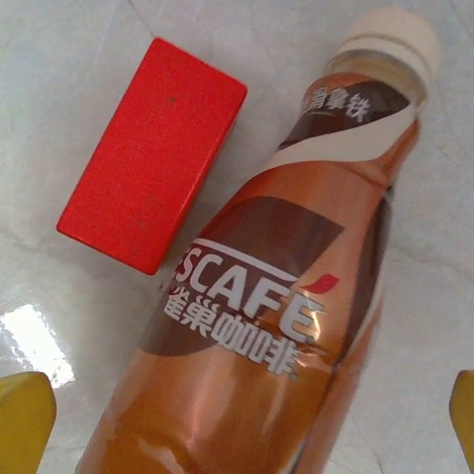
Question: Approaching the red block at (154, 152) to sweep it apart from the brown coffee bottle at (275, 303): come at it from the left or right, in camera terms?
Answer: right

Question: If you cut out the brown coffee bottle at (275, 303) and the red block at (154, 152) and pasted them in a row keeping their left-to-right order, which would be leftmost, the brown coffee bottle at (275, 303) or the red block at (154, 152)?
Answer: the red block

